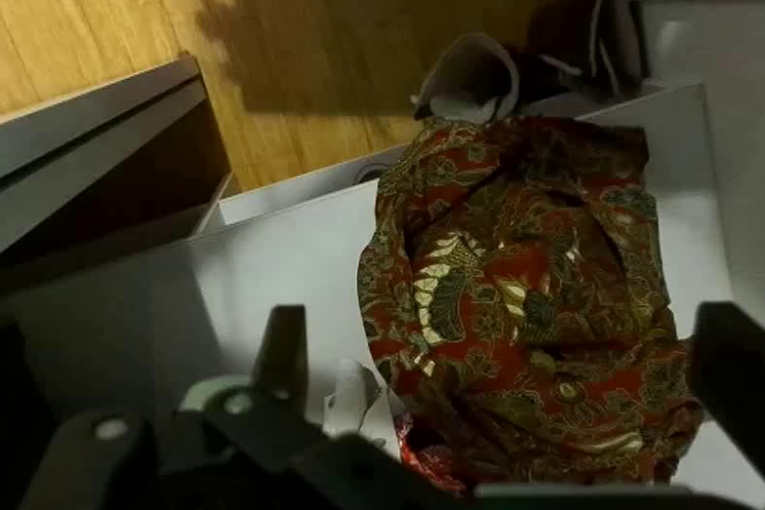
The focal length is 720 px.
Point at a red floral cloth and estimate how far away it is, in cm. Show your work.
Pixel: (535, 326)
Endpoints: (524, 118), (532, 480)
Apparent size = sqrt((532 - 524)**2 + (480 - 118)**2) = 362 px
True size ~ 40.5 cm
Depth = focal length * true size / apparent size = 720 * 40.5 / 362 = 80.6 cm
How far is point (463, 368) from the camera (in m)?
0.747
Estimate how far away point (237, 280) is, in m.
0.942
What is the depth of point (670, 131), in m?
0.838
